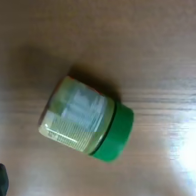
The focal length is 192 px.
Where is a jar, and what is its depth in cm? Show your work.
Position in the image: (83, 125)
Opposite edges: (47, 101), (127, 140)
Size in pixels = √((127 − 47)² + (140 − 101)²) = 89 px
True size ≈ 9.0 cm
Distance from the camera = focal length × true size / size in pixels = 192 × 9.0 / 89 = 19.4 cm
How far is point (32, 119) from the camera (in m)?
0.254
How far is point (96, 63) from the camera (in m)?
0.214
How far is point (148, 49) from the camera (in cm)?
20.4
